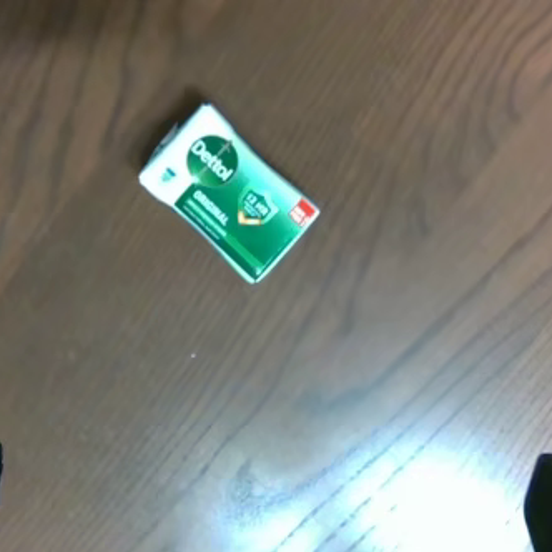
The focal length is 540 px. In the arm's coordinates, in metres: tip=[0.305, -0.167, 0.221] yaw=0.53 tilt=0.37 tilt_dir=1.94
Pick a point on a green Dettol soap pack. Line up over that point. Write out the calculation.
Green Dettol soap pack: at (207, 175)
Spot straight below the gripper: (237, 329)
Gap right in the image ≈ -0.016 m
Gap up in the image ≈ 0.087 m
Image right, in the arm's axes = (cos(yaw), sin(yaw)) = (cos(0.53), sin(0.53)) = (0.863, 0.506)
Image up, in the arm's axes = (-sin(yaw), cos(yaw)) = (-0.506, 0.863)
Move = gap right · image right + gap up · image up = -0.016 · (0.863, 0.506) + 0.087 · (-0.506, 0.863) = (-0.058, 0.067) m
Goal = tip + move = (0.305, -0.167) + (-0.058, 0.067) = (0.247, -0.100) m
Distance to move = √((-0.058)² + 0.067²) = 0.089 m
Lined up before the move (within 0.02 m)? 0.089 ≥ 0.02, so no
